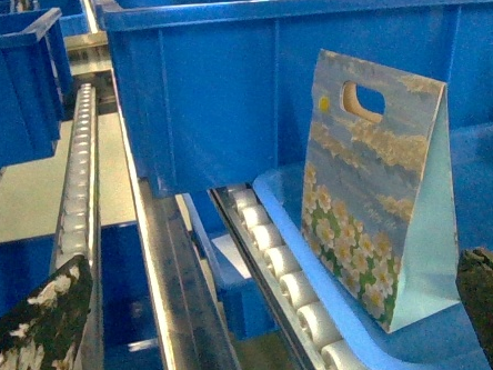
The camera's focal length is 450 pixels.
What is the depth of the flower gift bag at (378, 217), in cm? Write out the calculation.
True size ≈ 15.7 cm
Endpoints: (375, 64), (381, 324)
Apparent size = √((381 - 375)² + (324 - 64)²) = 260 px
Depth = focal length · true size / apparent size = 450 · 15.7 / 260 = 27.2 cm
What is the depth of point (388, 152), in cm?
25.0
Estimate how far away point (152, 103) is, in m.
0.378
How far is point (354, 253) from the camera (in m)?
0.295
